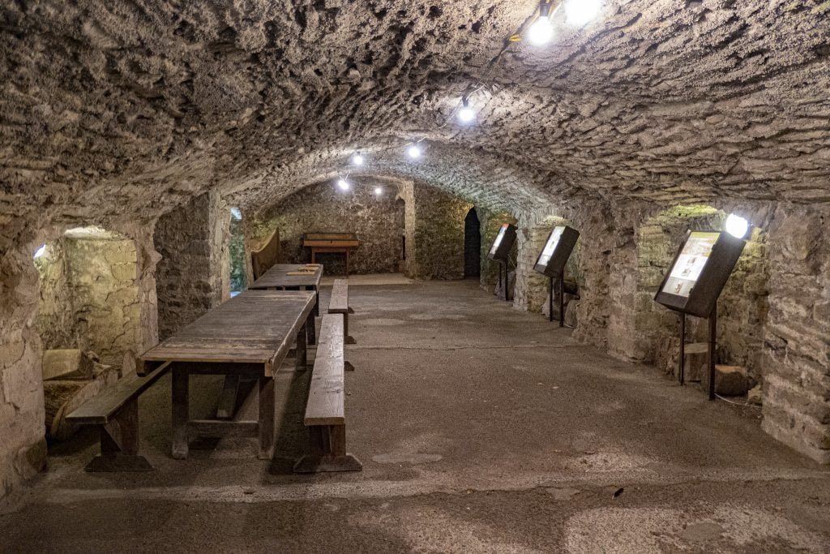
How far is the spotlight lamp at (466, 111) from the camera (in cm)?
495.3
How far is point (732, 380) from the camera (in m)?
5.199
